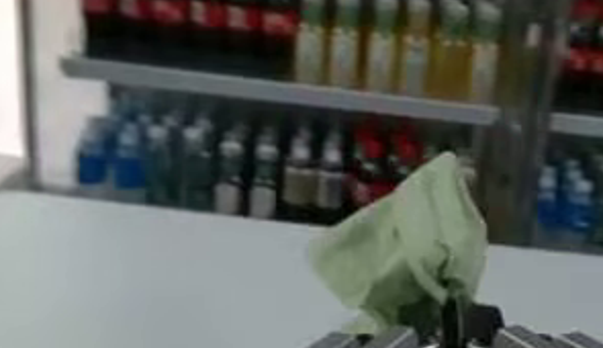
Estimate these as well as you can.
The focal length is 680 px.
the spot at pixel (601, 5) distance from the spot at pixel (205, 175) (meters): 0.9
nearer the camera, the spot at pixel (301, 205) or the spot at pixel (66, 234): spot at pixel (66, 234)
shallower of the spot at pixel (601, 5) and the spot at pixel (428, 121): spot at pixel (601, 5)
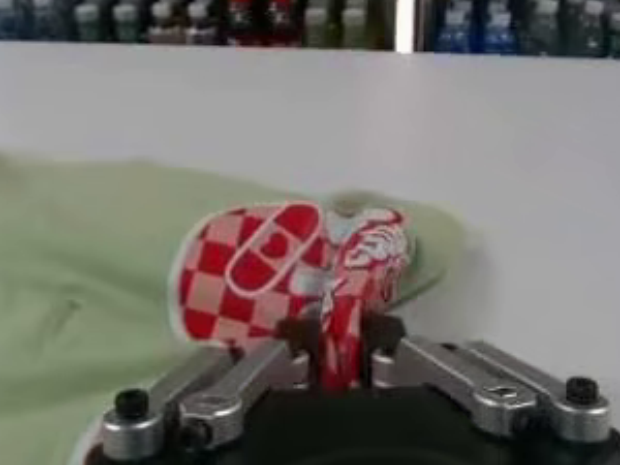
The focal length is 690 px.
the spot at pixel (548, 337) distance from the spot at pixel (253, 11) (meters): 1.2
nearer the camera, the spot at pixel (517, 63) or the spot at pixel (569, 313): spot at pixel (569, 313)
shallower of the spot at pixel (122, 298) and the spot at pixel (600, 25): spot at pixel (122, 298)
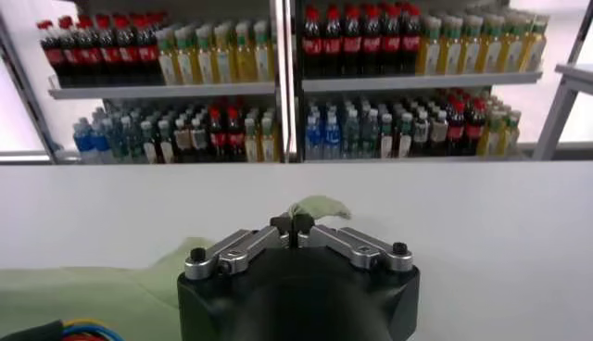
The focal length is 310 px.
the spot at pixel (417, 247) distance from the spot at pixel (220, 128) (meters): 1.1
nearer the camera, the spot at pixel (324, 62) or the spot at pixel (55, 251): spot at pixel (55, 251)
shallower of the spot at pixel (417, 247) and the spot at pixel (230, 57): spot at pixel (417, 247)
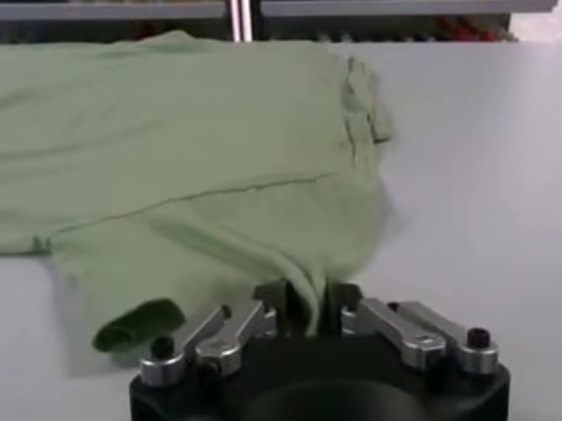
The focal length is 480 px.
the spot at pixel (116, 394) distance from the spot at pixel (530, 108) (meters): 0.4
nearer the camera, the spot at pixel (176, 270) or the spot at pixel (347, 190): spot at pixel (176, 270)
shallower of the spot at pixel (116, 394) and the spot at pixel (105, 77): spot at pixel (116, 394)
